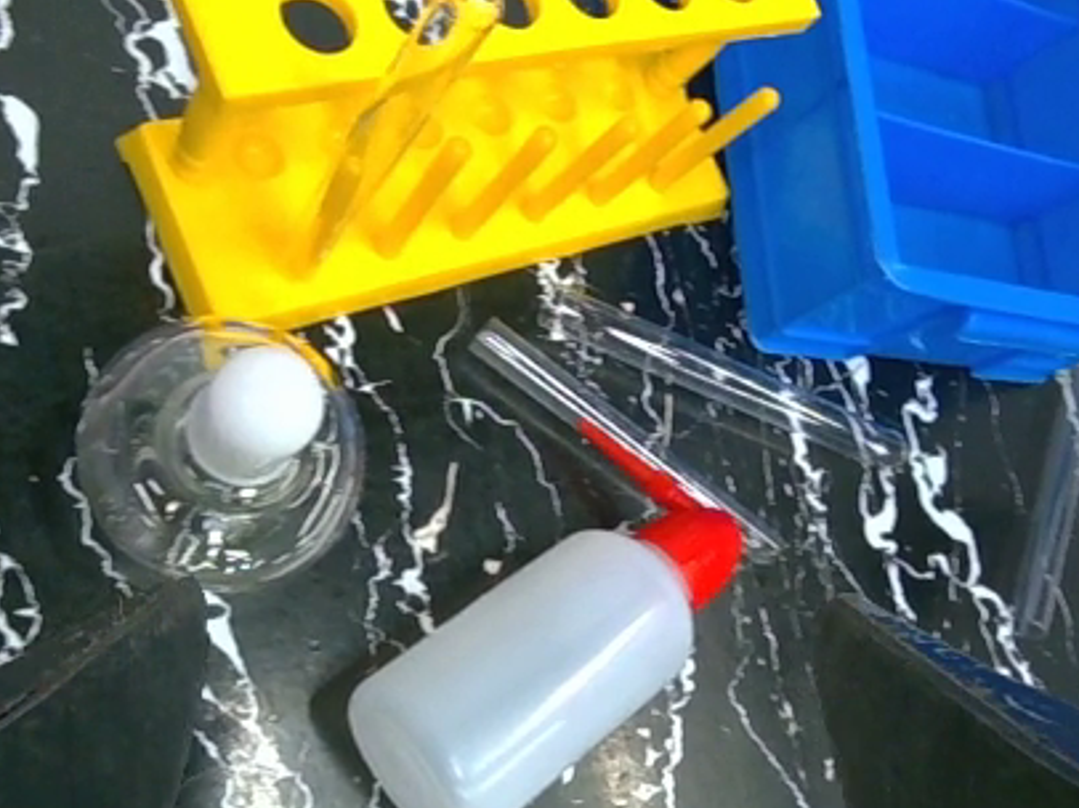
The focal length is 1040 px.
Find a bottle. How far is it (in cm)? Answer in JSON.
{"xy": [524, 684], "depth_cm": 30.3}
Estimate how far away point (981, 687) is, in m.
0.104
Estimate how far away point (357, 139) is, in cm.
28.6
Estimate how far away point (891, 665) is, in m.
0.119
